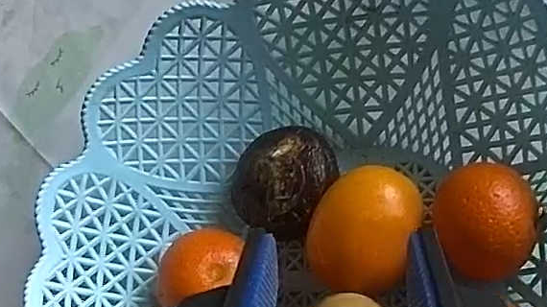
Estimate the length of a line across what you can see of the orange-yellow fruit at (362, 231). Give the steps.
Real size: about 4.4 cm
Endpoints: (341, 292), (385, 166)
Apparent size = sqrt((385 - 341)^2 + (292 - 166)^2) = 133 px
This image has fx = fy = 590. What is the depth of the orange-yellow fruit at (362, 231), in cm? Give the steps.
Depth = focal length * real size / apparent size = 590 * 4.4 / 133 = 19.5 cm
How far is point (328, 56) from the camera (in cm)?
22.9
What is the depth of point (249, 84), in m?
0.231
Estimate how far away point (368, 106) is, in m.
0.231
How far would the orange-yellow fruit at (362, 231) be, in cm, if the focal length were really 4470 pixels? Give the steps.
Depth = focal length * real size / apparent size = 4470 * 4.4 / 133 = 147.9 cm
